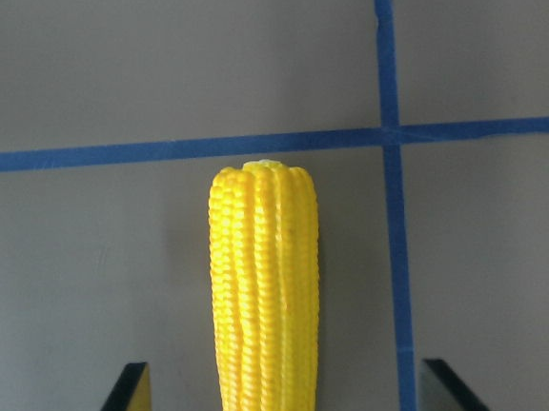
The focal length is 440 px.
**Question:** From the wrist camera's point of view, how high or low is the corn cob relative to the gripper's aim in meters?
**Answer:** up 0.012

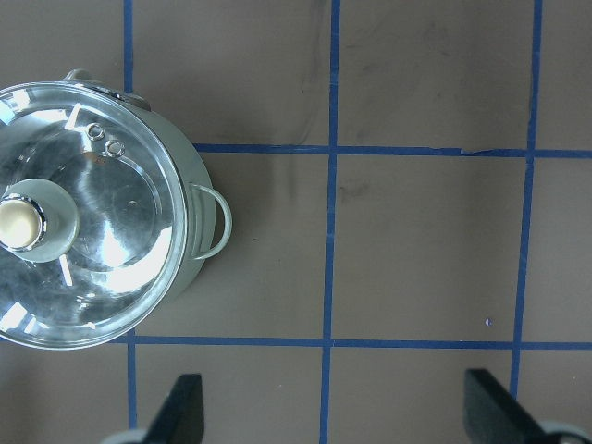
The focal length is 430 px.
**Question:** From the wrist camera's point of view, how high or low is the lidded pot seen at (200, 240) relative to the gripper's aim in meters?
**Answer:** up 0.013

